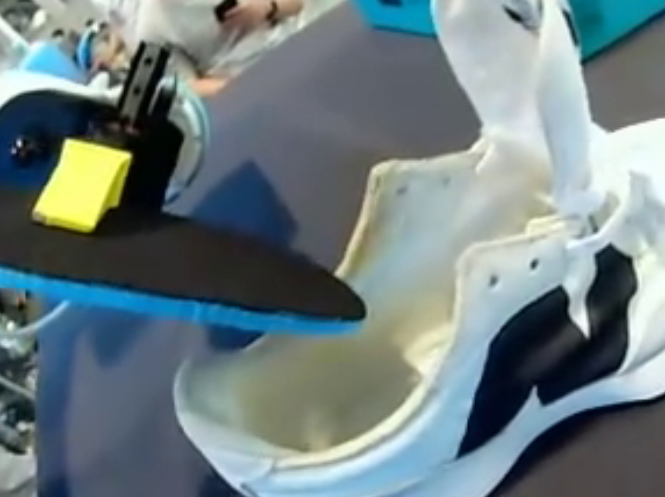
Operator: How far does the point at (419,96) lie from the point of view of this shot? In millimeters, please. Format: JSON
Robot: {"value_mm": 446}
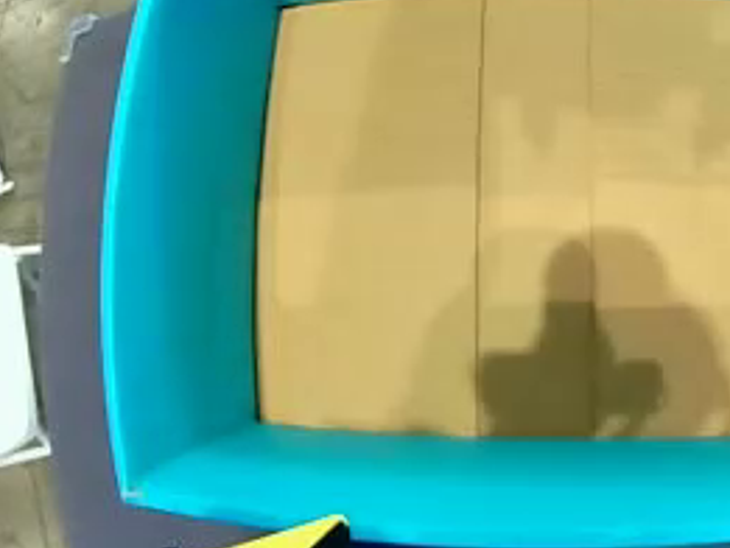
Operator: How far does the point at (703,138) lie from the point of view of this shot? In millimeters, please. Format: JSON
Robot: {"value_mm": 296}
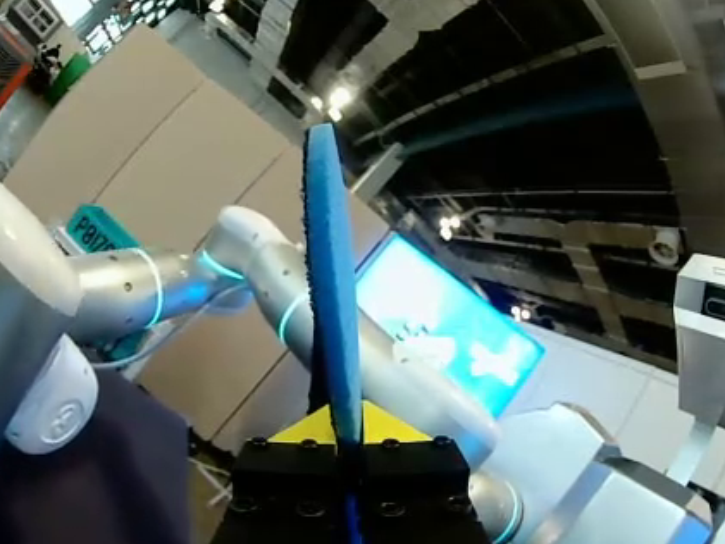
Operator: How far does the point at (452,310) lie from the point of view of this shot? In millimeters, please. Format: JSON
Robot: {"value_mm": 1823}
